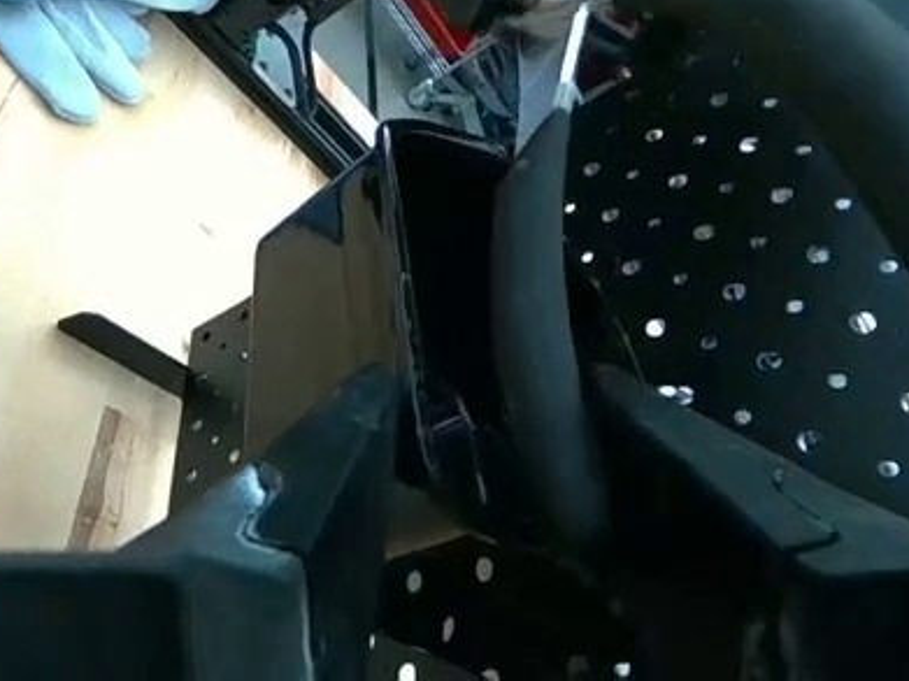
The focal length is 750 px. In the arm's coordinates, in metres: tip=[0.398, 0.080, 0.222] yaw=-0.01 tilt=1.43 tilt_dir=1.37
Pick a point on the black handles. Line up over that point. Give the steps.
Black handles: at (533, 356)
Going straight down, the gripper lands at: (447, 415)
Gap right in the image ≈ -0.009 m (measured in the arm's xy plane; from this camera angle, the point appears right of the landing spot)
Gap up in the image ≈ -0.009 m (measured in the arm's xy plane; from this camera angle, the point appears above the landing spot)
Image right, in the arm's axes = (cos(yaw), sin(yaw)) = (cos(-0.01), sin(-0.01)) = (1.000, -0.010)
Image up, in the arm's axes = (-sin(yaw), cos(yaw)) = (0.010, 1.000)
Move = gap right × image right + gap up × image up = -0.009 × (1.000, -0.010) + (-0.009) × (0.010, 1.000) = (-0.009, -0.009) m
Goal = tip + move = (0.398, 0.080) + (-0.009, -0.009) = (0.389, 0.071) m
Length of the move = √((-0.009)² + (-0.009)²) = 0.013 m
Lined up before the move (within 0.02 m)? 0.013 < 0.02, so yes
